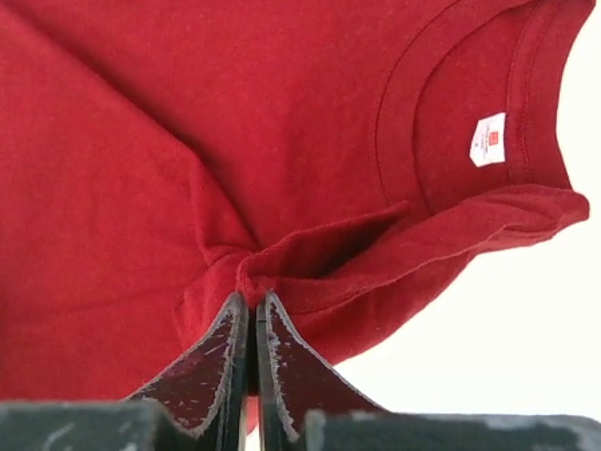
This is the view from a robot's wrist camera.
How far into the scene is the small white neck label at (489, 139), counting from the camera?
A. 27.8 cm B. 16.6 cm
A. 27.8 cm
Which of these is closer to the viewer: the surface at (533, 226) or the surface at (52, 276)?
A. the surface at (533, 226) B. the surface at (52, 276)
A. the surface at (533, 226)
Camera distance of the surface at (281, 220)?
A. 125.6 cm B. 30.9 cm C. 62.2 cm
B. 30.9 cm
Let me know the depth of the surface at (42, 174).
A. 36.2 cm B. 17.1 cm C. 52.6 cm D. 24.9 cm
A. 36.2 cm
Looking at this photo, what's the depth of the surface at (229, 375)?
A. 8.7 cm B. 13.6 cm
A. 8.7 cm
